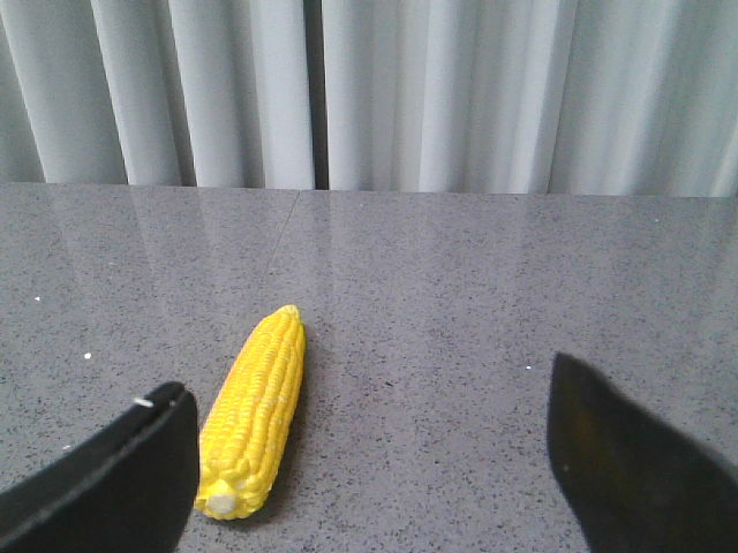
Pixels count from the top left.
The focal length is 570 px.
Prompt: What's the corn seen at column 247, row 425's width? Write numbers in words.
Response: two inches

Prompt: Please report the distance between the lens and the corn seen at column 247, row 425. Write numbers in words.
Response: twelve inches

